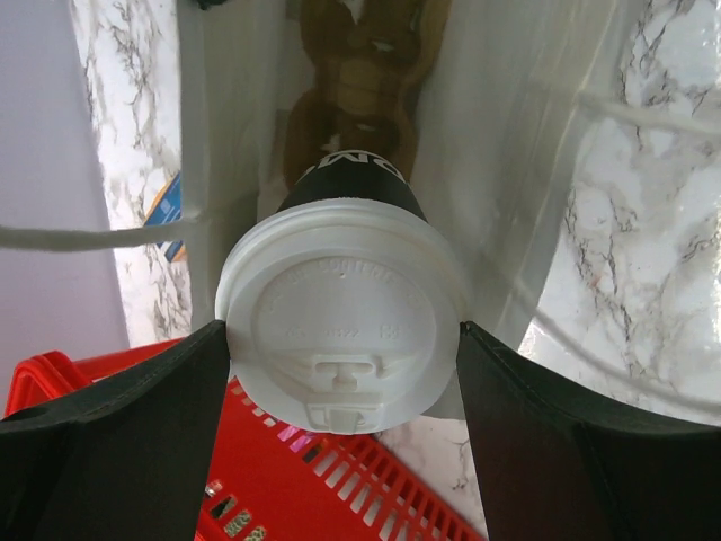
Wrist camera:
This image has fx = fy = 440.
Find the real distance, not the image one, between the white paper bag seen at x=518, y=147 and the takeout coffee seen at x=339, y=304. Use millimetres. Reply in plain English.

Somewhere around 271 millimeters.

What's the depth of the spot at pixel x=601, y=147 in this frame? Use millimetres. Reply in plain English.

Close to 343 millimeters.

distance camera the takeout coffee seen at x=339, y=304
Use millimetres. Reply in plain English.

It's about 140 millimeters away.

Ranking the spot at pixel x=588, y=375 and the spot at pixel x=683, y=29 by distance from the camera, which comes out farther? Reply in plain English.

I'd go with the spot at pixel x=588, y=375.

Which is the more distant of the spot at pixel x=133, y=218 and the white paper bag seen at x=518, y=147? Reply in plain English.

The spot at pixel x=133, y=218 is further.

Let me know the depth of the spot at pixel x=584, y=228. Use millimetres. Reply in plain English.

Roughly 359 millimeters.

